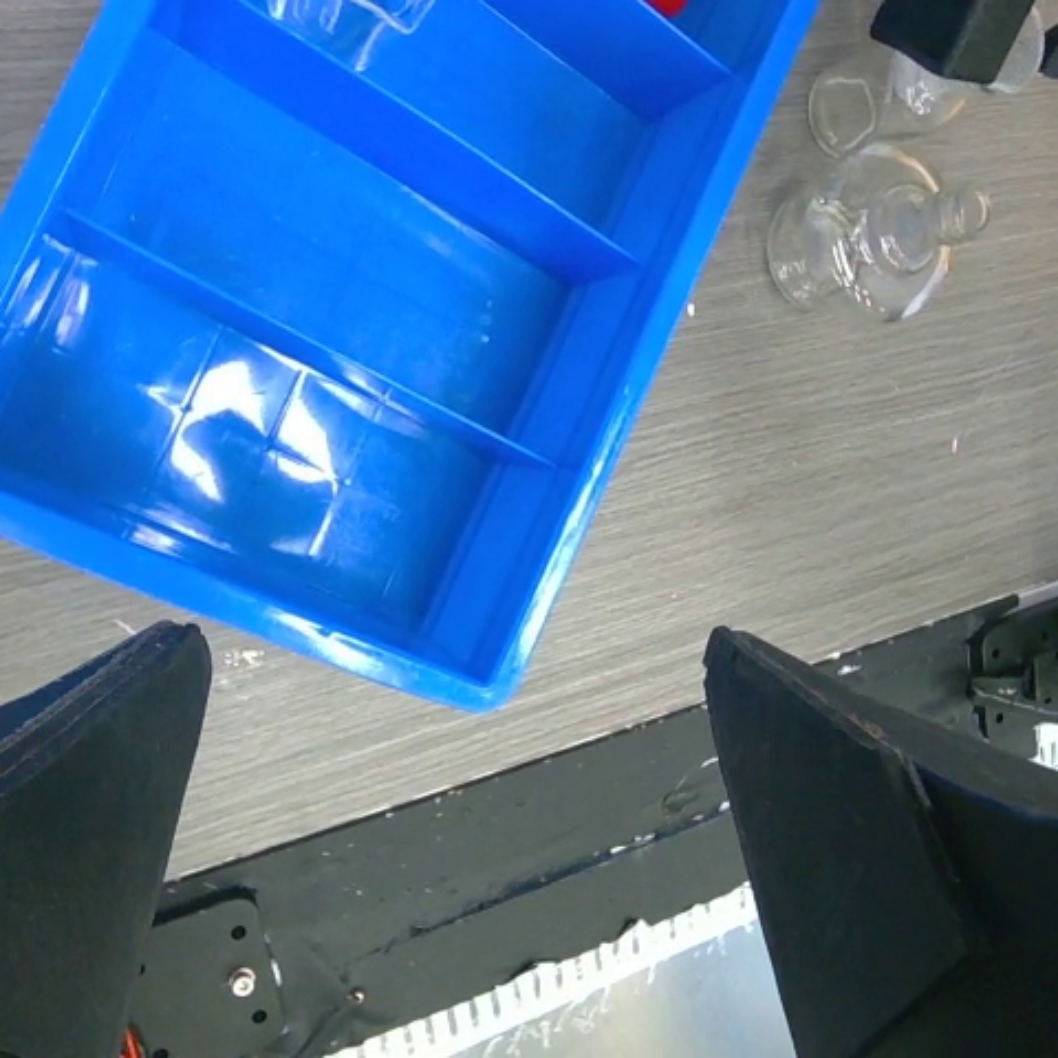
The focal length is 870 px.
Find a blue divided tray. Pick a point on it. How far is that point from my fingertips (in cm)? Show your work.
Where the fingertips would meet: at (454, 640), depth ~ 14.9 cm
Blue divided tray: at (391, 461), depth ~ 35.6 cm
Forward = object depth - fingertip depth = 35.6 - 14.9 = 20.7 cm
Right of the fingertips ~ -3.1 cm
Down from the fingertips ~ -4.8 cm
Distance = sqrt(forward**2 + right**2 + down**2) = sqrt(20.7**2 + (-3.1)**2 + (-4.8)**2) = 21.5 cm
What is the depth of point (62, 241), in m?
0.292
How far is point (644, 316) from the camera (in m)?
0.305
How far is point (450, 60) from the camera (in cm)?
34.6
